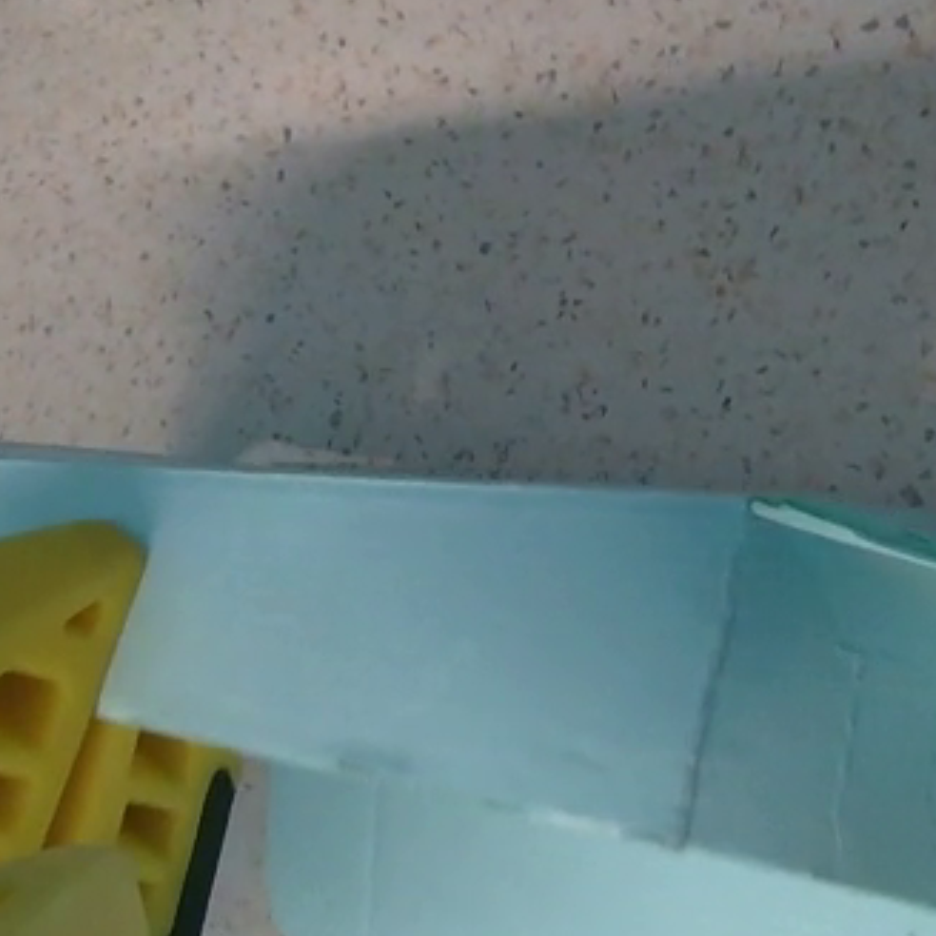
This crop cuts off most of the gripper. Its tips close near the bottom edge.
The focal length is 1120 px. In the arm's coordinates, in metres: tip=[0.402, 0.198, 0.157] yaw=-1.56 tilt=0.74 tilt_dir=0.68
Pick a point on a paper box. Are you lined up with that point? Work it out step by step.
Paper box: pixel (677, 800)
Where the gripper would land, going straight down: (699, 849)
Gap right in the picture ≈ -0.002 m
Gap up in the picture ≈ 0.005 m
Picture right, in the arm's axes = (cos(yaw), sin(yaw)) = (cos(-1.56), sin(-1.56)) = (0.011, -1.000)
Picture up, in the arm's axes = (-sin(yaw), cos(yaw)) = (1.000, 0.011)
Move = gap right · picture right + gap up · picture up = -0.002 · (0.011, -1.000) + 0.005 · (1.000, 0.011) = (0.005, 0.002) m
New position = tip + move = (0.402, 0.198) + (0.005, 0.002) = (0.407, 0.200) m
Length of the move = √(0.005² + 0.002²) = 0.005 m
Lined up (within 0.02 m)? 0.005 < 0.02, so yes
